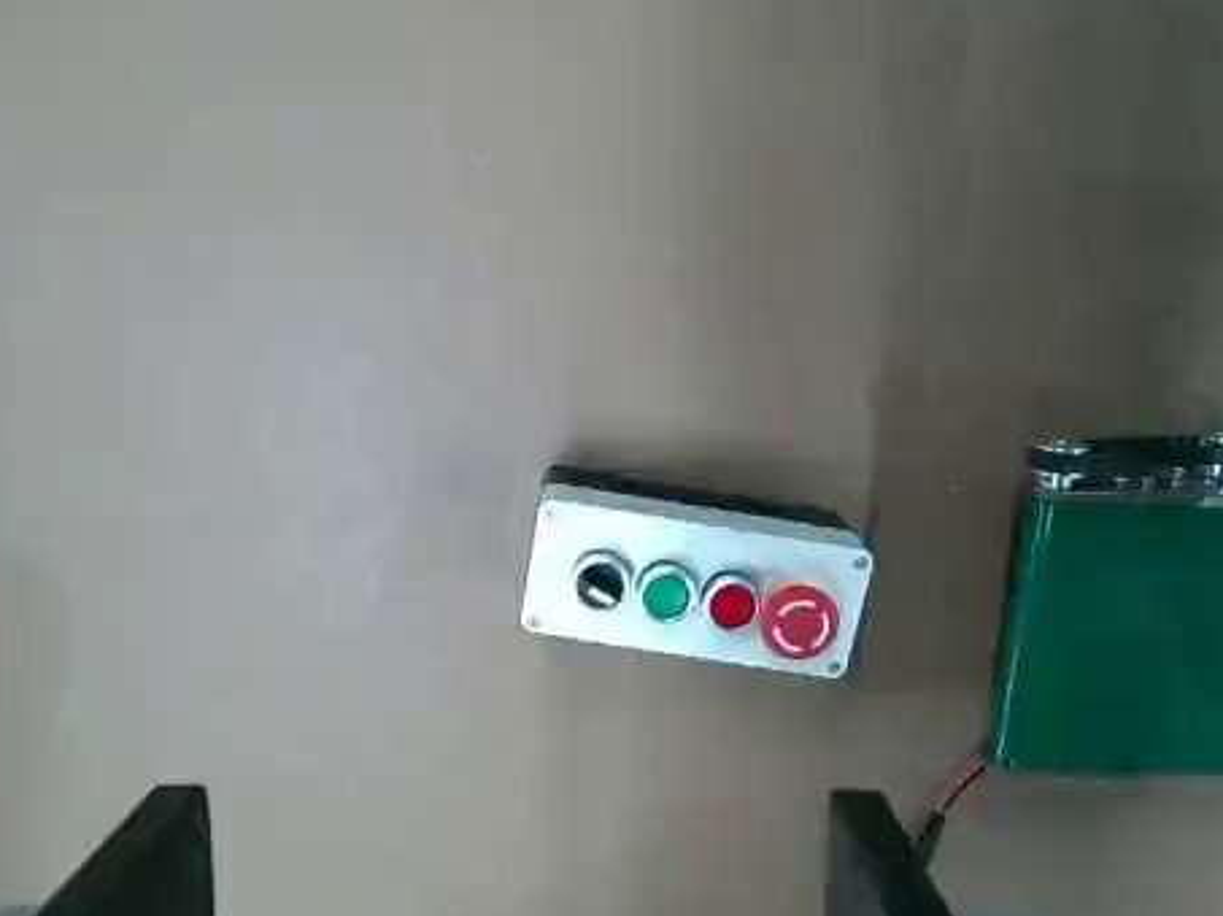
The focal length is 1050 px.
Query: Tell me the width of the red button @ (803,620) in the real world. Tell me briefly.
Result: To grasp the red button @ (803,620), the gripper must open about 3.6 centimetres.
